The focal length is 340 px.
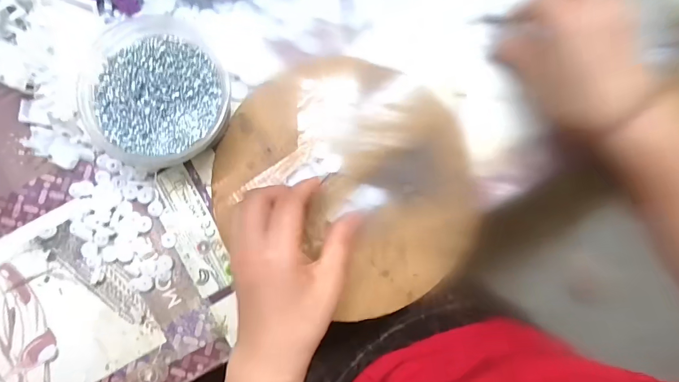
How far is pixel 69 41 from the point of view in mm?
280

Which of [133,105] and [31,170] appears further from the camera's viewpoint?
[31,170]

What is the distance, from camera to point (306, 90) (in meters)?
0.313

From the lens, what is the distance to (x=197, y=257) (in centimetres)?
29.6

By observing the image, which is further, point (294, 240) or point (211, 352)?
point (211, 352)

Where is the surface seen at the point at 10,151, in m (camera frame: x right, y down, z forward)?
(-0.282, -0.034, 0.295)

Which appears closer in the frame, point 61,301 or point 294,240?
point 294,240

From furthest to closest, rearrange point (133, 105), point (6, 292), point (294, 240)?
1. point (6, 292)
2. point (133, 105)
3. point (294, 240)

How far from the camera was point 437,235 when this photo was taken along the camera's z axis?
300 mm

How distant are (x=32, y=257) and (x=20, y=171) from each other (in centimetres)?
7.4

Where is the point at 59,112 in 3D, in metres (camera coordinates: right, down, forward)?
(-0.224, -0.063, 0.275)

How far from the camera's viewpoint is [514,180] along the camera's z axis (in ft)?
1.011

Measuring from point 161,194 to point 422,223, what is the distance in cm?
22.8

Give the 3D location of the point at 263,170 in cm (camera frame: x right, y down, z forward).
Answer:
(-6.7, -1.8, 30.3)

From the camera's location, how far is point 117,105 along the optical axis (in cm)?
25.8

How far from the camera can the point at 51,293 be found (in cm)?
28.8

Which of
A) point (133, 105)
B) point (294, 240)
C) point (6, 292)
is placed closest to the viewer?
point (294, 240)

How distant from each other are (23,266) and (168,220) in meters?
0.125

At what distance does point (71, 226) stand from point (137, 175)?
7.1 cm

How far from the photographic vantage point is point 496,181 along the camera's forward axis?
1.036 ft

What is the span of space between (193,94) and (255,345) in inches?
7.47

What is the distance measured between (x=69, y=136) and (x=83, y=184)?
4.3cm

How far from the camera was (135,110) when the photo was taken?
0.260 meters
